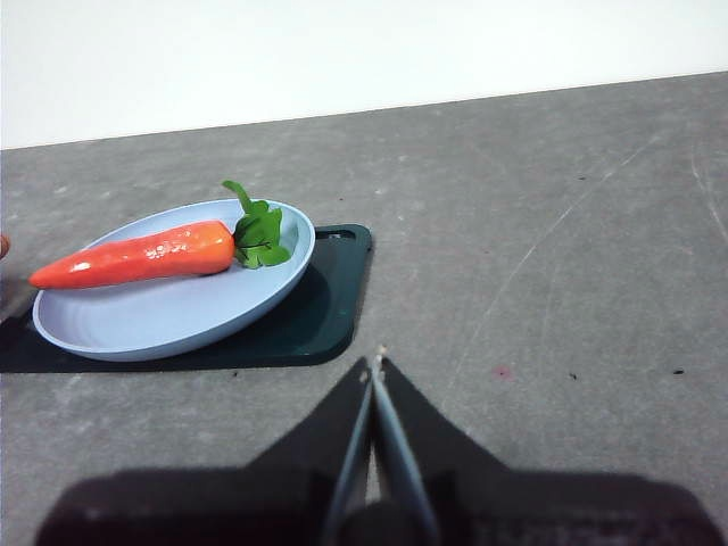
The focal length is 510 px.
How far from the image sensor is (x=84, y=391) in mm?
320

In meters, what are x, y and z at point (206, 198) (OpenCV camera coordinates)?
(-0.179, -0.079, 0.553)

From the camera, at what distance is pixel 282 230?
16.01 inches

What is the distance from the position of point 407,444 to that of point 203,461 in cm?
21.2

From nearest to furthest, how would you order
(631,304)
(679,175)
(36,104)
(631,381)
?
(631,381), (631,304), (679,175), (36,104)

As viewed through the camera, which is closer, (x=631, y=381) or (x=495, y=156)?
(x=631, y=381)

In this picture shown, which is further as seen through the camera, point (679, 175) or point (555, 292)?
point (679, 175)

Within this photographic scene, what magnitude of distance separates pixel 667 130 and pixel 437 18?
1.055 feet

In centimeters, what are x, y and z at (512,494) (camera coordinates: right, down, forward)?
(1.5, 2.4, 5.4)

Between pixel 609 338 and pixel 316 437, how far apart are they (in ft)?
0.827

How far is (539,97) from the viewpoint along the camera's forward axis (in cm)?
68.3

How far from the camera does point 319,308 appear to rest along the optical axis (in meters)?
0.349

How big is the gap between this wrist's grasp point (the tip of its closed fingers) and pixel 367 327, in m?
0.211

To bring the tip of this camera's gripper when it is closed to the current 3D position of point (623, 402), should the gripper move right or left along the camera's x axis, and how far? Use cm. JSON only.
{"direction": "right", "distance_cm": 12.4}

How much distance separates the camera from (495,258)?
1.243 ft

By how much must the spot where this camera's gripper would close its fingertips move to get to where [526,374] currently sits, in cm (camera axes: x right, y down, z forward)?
(8.3, 2.7, 15.8)

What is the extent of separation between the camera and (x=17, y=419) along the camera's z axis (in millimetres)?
307

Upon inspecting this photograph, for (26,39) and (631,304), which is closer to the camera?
(631,304)

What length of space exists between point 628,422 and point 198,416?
22.5 centimetres

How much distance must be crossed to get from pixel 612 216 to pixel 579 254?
0.207 ft

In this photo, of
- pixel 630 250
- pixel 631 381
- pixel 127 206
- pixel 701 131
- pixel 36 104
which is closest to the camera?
pixel 631 381

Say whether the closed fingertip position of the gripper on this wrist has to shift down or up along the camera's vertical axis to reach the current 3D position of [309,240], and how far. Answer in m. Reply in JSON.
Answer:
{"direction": "up", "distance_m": 0.052}

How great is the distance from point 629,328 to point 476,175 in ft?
0.816

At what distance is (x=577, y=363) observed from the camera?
0.924 ft

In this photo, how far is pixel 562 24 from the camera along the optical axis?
2.177 feet

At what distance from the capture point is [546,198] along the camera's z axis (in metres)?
0.444

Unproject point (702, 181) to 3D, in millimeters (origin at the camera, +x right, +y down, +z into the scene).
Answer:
(274, -75, 429)
